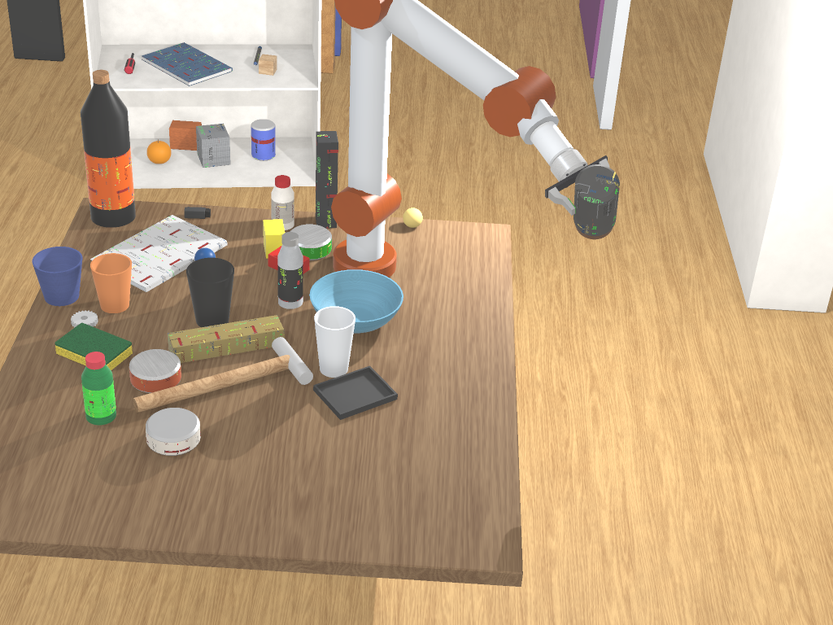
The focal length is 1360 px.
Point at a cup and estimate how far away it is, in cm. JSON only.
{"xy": [211, 290], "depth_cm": 235.7}
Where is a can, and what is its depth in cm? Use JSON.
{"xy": [154, 370], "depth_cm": 225.6}
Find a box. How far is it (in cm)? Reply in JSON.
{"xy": [326, 177], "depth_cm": 265.3}
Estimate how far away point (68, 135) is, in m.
4.277
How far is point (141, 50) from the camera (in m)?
4.059
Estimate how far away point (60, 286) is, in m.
2.422
